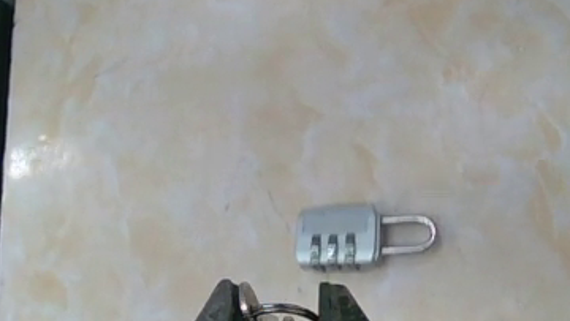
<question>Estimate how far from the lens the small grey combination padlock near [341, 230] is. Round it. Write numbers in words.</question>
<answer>Twenty-six centimetres.</answer>
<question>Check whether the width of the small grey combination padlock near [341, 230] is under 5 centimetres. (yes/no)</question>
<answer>Yes.</answer>
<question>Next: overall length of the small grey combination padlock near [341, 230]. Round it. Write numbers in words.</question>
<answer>Five centimetres.</answer>
